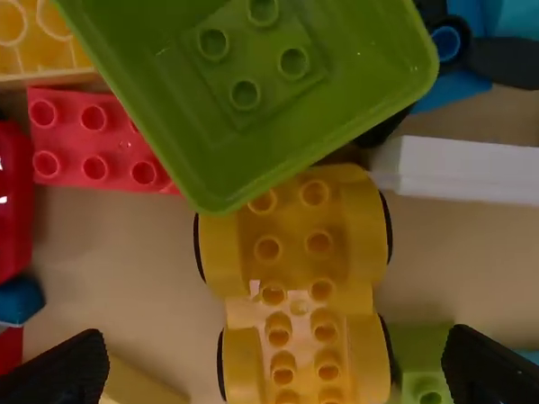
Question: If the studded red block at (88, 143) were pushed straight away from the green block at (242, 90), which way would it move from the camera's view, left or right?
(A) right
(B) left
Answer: (B)

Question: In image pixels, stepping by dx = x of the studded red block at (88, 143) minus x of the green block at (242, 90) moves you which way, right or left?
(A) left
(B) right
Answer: (A)

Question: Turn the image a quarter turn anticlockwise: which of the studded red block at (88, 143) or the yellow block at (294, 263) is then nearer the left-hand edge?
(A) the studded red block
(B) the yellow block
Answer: (A)

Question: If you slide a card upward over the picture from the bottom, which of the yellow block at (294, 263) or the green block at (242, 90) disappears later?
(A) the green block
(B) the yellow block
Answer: (A)

